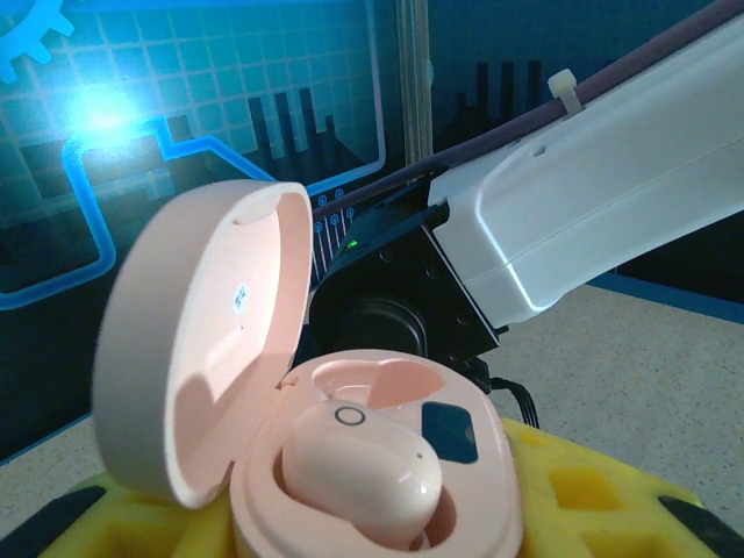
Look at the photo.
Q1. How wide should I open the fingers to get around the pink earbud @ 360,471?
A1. Close to 1.4 centimeters.

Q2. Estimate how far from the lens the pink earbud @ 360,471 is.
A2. 5.3 centimeters from the camera.

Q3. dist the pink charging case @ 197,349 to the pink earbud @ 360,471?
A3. About 3.3 centimeters apart.

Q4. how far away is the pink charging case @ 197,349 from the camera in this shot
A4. It's about 7.0 centimeters away.

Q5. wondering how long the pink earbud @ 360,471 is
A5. About 2.0 centimeters.

